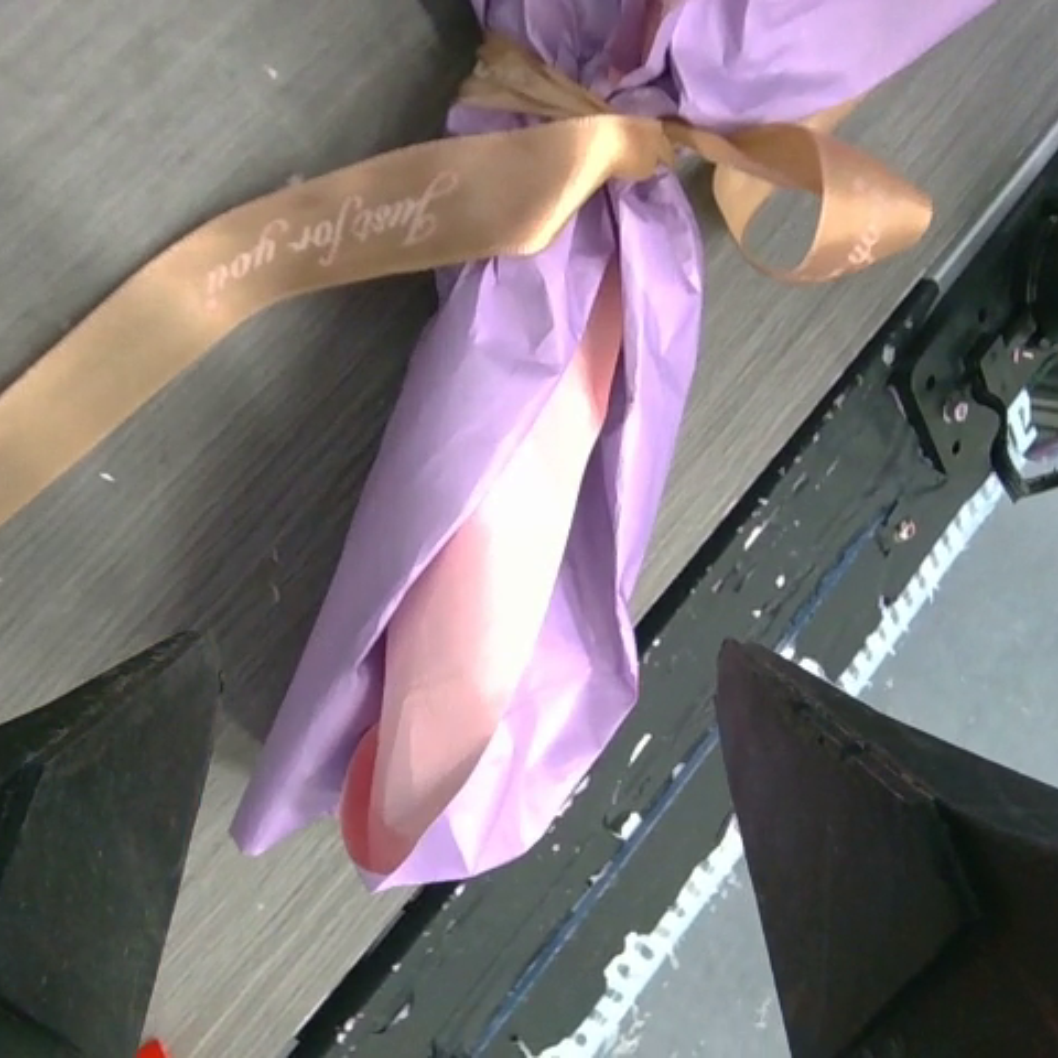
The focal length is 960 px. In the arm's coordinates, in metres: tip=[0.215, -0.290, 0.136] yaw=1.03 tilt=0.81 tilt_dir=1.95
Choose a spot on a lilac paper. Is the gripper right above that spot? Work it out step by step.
Lilac paper: at (757, 60)
Where the gripper would land: (217, 502)
Error right in the image ≈ 0.109 m
Error up in the image ≈ 0.105 m
Image right, in the arm's axes = (cos(yaw), sin(yaw)) = (cos(1.03), sin(1.03)) = (0.515, 0.857)
Image up, in the arm's axes = (-sin(yaw), cos(yaw)) = (-0.857, 0.515)
Move = error right × image right + error up × image up = 0.109 × (0.515, 0.857) + 0.105 × (-0.857, 0.515) = (-0.034, 0.147) m
Goal = tip + move = (0.215, -0.290) + (-0.034, 0.147) = (0.181, -0.143) m
Length of the move = √((-0.034)² + 0.147²) = 0.151 m
Lined up (within 0.02 m)? 0.151 ≥ 0.02, so no
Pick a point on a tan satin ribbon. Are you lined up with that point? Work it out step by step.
Tan satin ribbon: at (450, 199)
Where the gripper would land: (217, 502)
Error right in the image ≈ 0.040 m
Error up in the image ≈ 0.073 m
Image right, in the arm's axes = (cos(yaw), sin(yaw)) = (cos(1.03), sin(1.03)) = (0.515, 0.857)
Image up, in the arm's axes = (-sin(yaw), cos(yaw)) = (-0.857, 0.515)
Move = error right × image right + error up × image up = 0.040 × (0.515, 0.857) + 0.073 × (-0.857, 0.515) = (-0.042, 0.072) m
Goal = tip + move = (0.215, -0.290) + (-0.042, 0.072) = (0.173, -0.218) m
Length of the move = √((-0.042)² + 0.072²) = 0.083 m
Lined up (within 0.02 m)? 0.083 ≥ 0.02, so no
